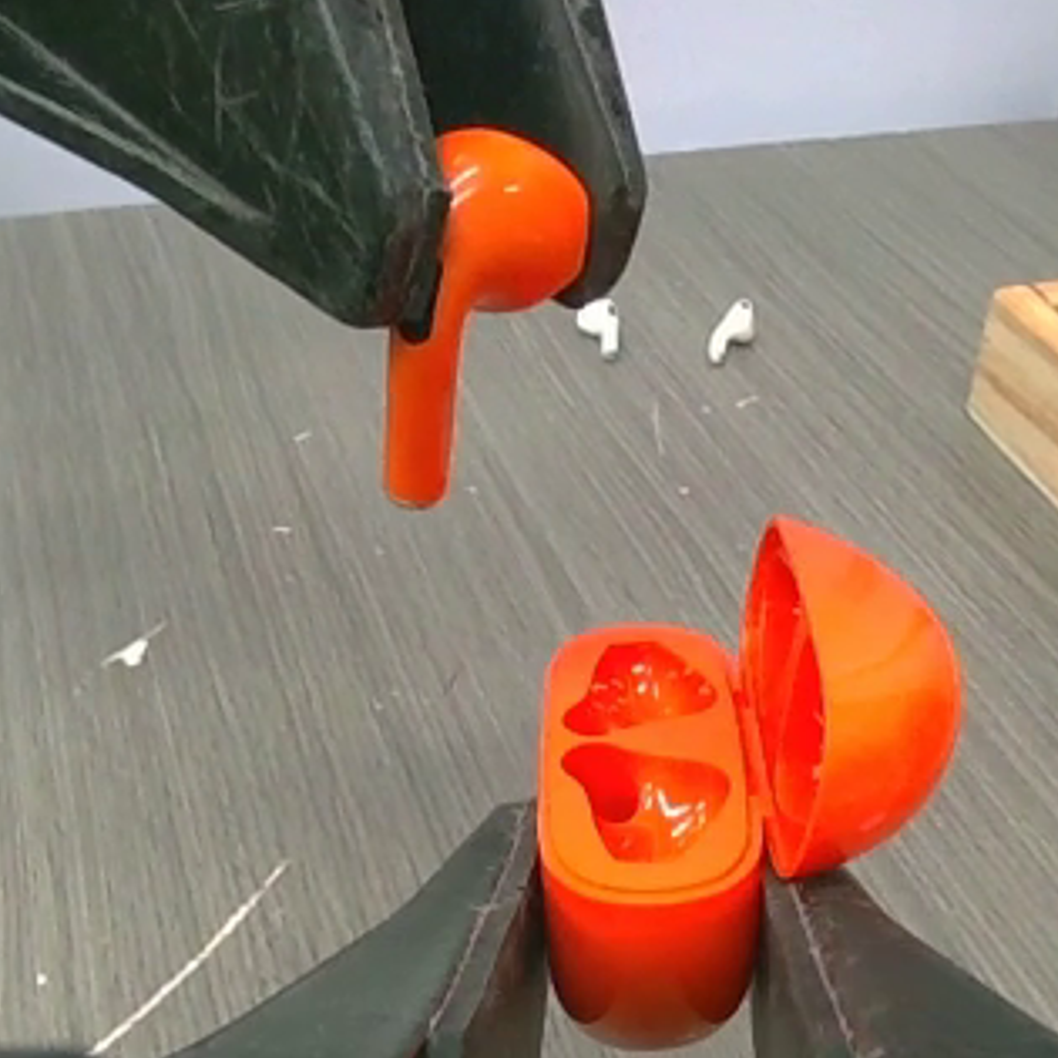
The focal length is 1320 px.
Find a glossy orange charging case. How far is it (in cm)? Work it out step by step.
Pixel: (696, 764)
Edges: (548, 940), (884, 569)
Span in pixels = √((884 - 548)² + (940 - 569)²) = 501 px
True span ≈ 4.6 cm
Distance from the camera = focal length × true span / span in pixels = 1320 × 4.6 / 501 = 12.1 cm
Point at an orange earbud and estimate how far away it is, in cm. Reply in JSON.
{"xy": [518, 216], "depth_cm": 10.9}
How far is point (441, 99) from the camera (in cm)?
12.5
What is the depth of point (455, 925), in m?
0.106
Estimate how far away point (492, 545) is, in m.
0.429
